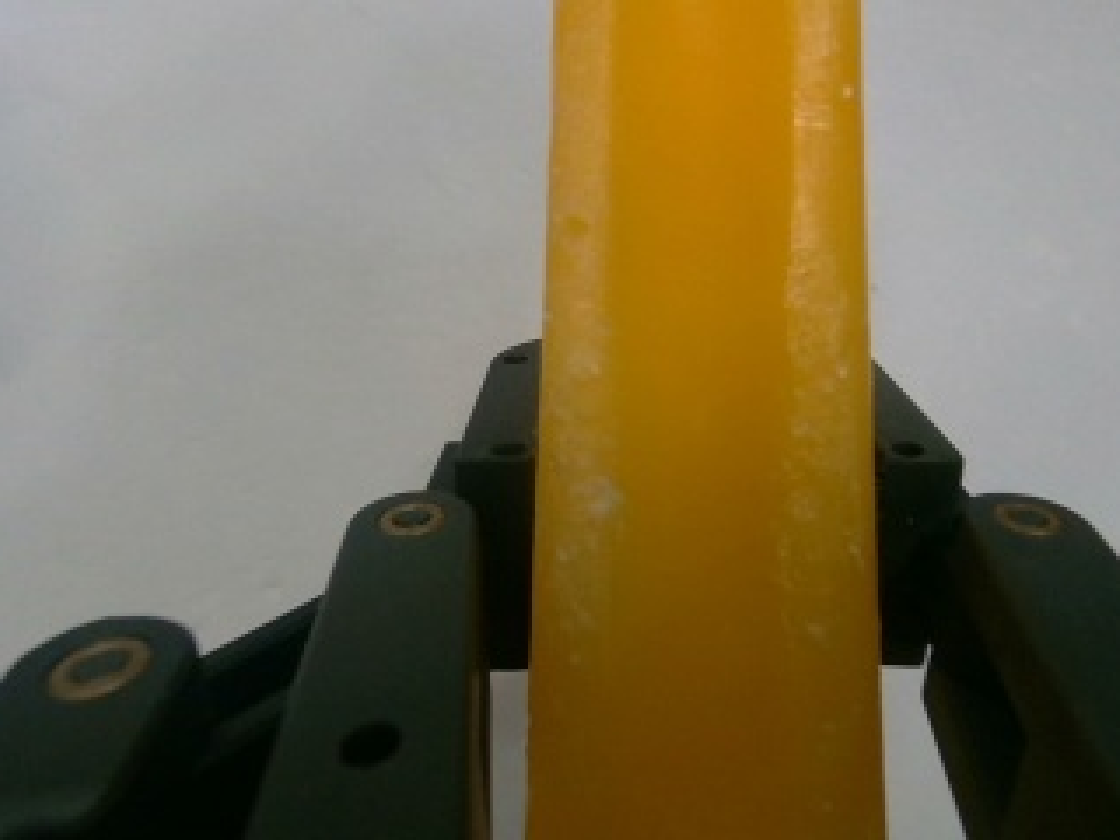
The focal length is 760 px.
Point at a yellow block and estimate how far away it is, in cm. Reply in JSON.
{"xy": [705, 579], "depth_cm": 7.1}
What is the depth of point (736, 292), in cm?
7.4
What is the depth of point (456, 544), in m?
0.074
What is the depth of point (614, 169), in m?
0.077
